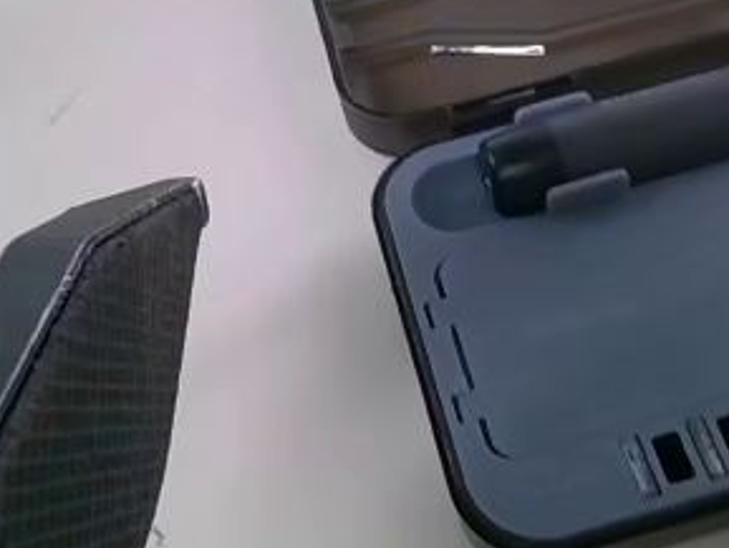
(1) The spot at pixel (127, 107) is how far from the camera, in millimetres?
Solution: 233
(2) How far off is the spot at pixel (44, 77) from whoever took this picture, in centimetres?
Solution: 24.2
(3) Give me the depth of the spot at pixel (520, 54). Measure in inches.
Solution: 8.7
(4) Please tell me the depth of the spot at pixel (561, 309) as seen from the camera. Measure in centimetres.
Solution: 17.3
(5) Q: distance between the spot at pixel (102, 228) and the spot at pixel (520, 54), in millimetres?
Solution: 157
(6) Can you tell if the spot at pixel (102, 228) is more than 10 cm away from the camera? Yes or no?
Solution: no
